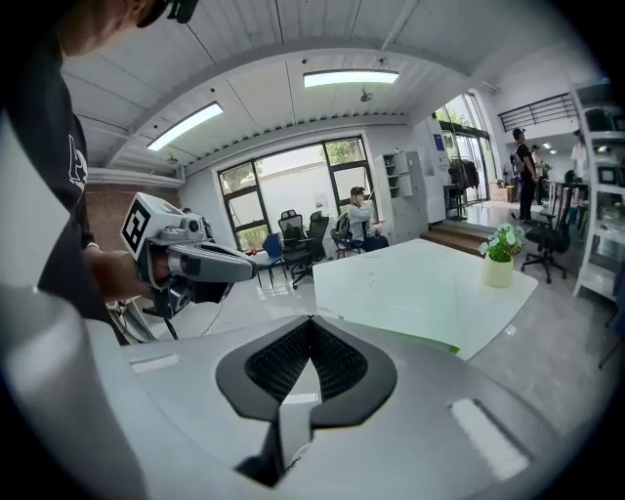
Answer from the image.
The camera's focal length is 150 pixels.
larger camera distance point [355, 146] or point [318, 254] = point [355, 146]
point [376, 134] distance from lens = 2.7 m
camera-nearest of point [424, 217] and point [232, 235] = point [424, 217]
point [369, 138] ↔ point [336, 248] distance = 2.6 m
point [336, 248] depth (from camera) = 2.9 m
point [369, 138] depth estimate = 2.8 m
